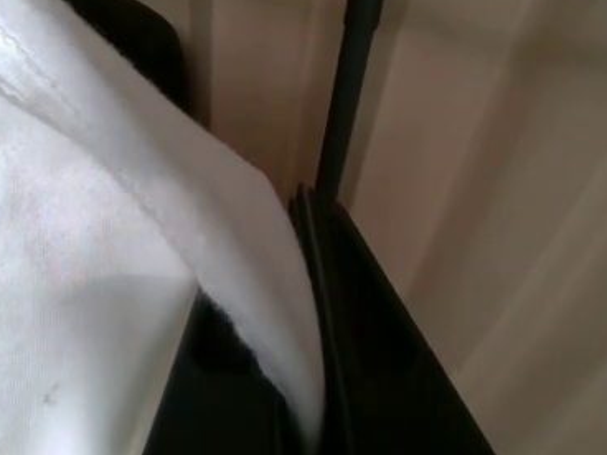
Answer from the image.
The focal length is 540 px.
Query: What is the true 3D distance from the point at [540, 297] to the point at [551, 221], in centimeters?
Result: around 13.3 cm
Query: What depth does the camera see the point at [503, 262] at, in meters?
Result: around 0.735 m
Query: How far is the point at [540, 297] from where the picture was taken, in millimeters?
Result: around 754 mm
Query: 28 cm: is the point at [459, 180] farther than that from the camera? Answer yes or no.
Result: yes
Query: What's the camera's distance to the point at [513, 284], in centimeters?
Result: around 75.3 cm
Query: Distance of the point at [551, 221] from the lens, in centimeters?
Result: around 67.0 cm
